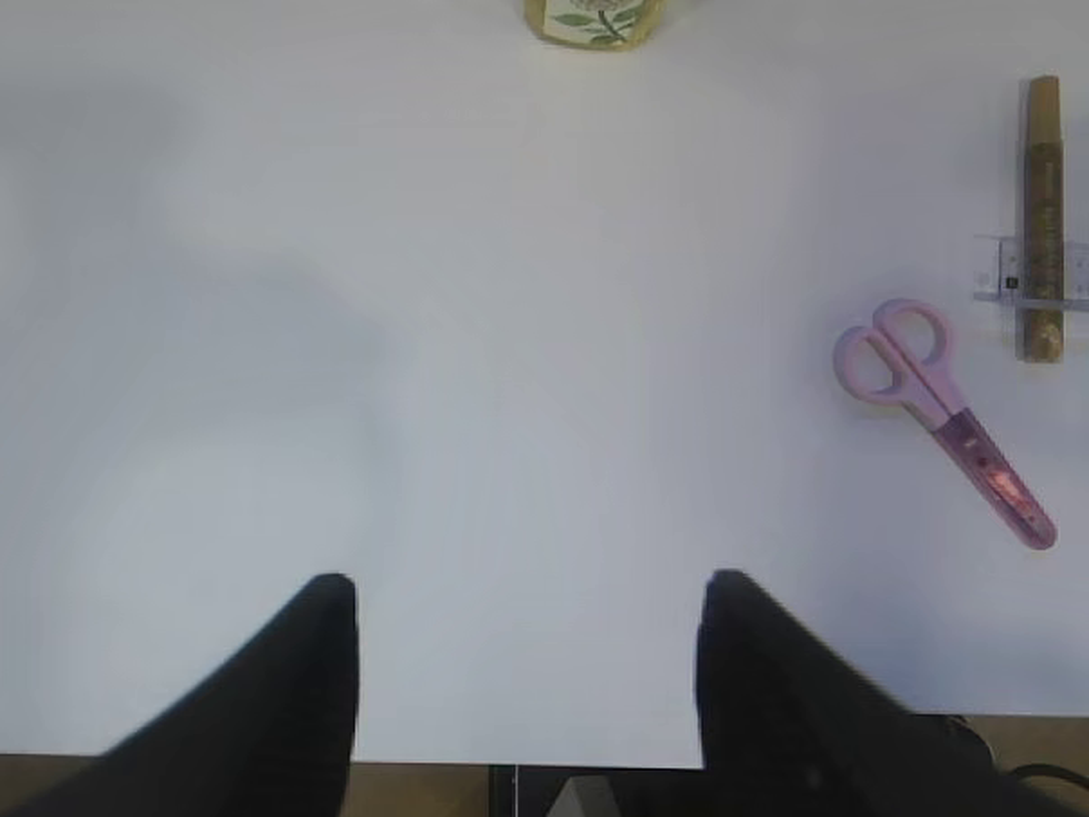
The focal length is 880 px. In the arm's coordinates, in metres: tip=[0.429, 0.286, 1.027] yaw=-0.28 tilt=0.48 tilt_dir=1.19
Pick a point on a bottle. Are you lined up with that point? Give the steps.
Bottle: pixel (581, 22)
Spot straight below the gripper: (487, 542)
Gap right in the picture ≈ 0.036 m
Gap up in the picture ≈ 0.221 m
Picture right, in the arm's axes = (cos(yaw), sin(yaw)) = (cos(-0.28), sin(-0.28)) = (0.961, -0.276)
Picture up, in the arm's axes = (-sin(yaw), cos(yaw)) = (0.276, 0.961)
Move = gap right × picture right + gap up × picture up = 0.036 × (0.961, -0.276) + 0.221 × (0.276, 0.961) = (0.096, 0.202) m
Target = tip + move = (0.429, 0.286) + (0.096, 0.202) = (0.525, 0.488) m
Distance to move = √(0.096² + 0.202²) = 0.224 m
Lined up (within 0.02 m)? 0.224 ≥ 0.02, so no
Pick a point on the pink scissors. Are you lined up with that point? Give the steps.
Pink scissors: pixel (922, 385)
Spot straight below the gripper: (487, 542)
Gap right in the picture ≈ 0.190 m
Gap up in the picture ≈ 0.070 m
Picture right, in the arm's axes = (cos(yaw), sin(yaw)) = (cos(-0.28), sin(-0.28)) = (0.961, -0.276)
Picture up, in the arm's axes = (-sin(yaw), cos(yaw)) = (0.276, 0.961)
Move = gap right × picture right + gap up × picture up = 0.190 × (0.961, -0.276) + 0.070 × (0.276, 0.961) = (0.202, 0.015) m
Target = tip + move = (0.429, 0.286) + (0.202, 0.015) = (0.631, 0.301) m
Distance to move = √(0.202² + 0.015²) = 0.203 m
Lined up (within 0.02 m)? 0.203 ≥ 0.02, so no
